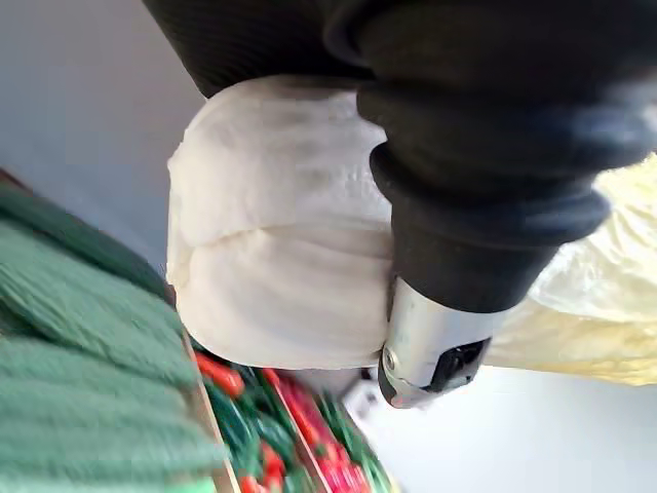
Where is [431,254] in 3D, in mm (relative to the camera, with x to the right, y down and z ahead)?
(27, -1, 89)

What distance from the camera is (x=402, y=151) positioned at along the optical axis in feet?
0.246

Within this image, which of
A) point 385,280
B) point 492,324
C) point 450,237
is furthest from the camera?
point 385,280

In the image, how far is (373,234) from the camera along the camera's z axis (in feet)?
0.379

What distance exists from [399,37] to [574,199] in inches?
2.05

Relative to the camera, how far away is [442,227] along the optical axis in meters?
0.076

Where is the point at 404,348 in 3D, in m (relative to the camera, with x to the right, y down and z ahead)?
(0.025, 0.034, 0.114)

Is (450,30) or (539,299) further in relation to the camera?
(539,299)

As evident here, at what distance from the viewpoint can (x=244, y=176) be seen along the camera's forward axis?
0.128 metres

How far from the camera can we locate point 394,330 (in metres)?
0.115

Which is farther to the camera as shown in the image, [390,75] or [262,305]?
[262,305]

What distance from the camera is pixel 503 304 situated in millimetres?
94

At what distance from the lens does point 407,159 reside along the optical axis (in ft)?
0.249

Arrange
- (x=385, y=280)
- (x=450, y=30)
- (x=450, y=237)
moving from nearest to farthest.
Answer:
1. (x=450, y=30)
2. (x=450, y=237)
3. (x=385, y=280)

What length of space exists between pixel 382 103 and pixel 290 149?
5.4cm

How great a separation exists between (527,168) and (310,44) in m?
0.119

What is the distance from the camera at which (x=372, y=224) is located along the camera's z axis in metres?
0.113

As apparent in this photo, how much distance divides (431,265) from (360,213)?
3.4 cm

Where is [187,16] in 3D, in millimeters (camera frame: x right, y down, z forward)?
(-65, -103, 134)

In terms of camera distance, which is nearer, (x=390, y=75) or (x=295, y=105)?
(x=390, y=75)

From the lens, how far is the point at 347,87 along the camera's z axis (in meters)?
0.118

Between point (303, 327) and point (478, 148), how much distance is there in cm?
10.5
